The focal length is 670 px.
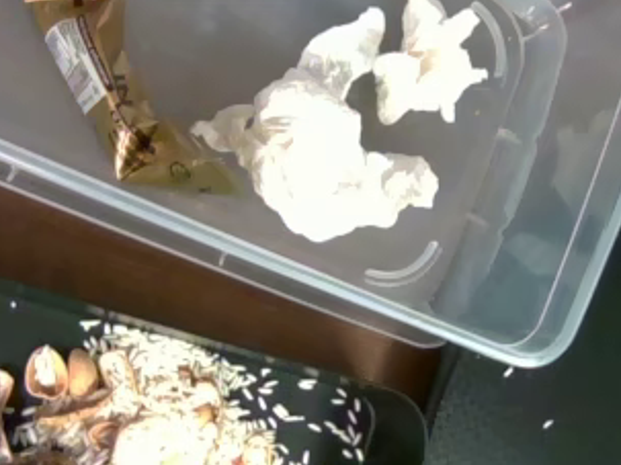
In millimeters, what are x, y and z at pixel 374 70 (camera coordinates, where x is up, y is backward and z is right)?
(70, -293, 29)

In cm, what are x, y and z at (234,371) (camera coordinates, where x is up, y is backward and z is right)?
(-6.1, -29.7, -3.2)

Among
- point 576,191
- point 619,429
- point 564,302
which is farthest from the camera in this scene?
point 619,429

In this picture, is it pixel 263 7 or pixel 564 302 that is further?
pixel 263 7

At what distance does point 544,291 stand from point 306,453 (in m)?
0.14

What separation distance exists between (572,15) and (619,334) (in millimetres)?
173

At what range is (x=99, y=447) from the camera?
0.903 ft

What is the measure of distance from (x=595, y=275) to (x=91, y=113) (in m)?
0.19

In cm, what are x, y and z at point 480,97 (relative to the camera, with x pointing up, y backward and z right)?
(6.8, -32.9, 8.6)

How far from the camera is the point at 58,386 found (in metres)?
0.28

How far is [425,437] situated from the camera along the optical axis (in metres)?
0.30

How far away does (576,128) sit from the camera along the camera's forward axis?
281 millimetres

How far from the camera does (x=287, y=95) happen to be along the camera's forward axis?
0.27 metres

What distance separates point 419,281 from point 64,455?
0.544ft

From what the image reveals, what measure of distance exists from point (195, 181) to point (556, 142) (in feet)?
0.53

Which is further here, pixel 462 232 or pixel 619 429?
pixel 619 429

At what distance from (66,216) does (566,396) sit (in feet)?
0.85

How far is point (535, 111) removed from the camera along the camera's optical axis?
32.7cm

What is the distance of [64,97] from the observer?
11.27 inches

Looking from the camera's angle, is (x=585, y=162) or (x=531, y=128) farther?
(x=531, y=128)

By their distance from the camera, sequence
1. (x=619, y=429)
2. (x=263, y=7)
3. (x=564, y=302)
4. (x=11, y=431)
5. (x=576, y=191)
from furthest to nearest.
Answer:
1. (x=619, y=429)
2. (x=263, y=7)
3. (x=11, y=431)
4. (x=576, y=191)
5. (x=564, y=302)

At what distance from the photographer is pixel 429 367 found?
0.33 m

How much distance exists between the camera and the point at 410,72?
290 mm
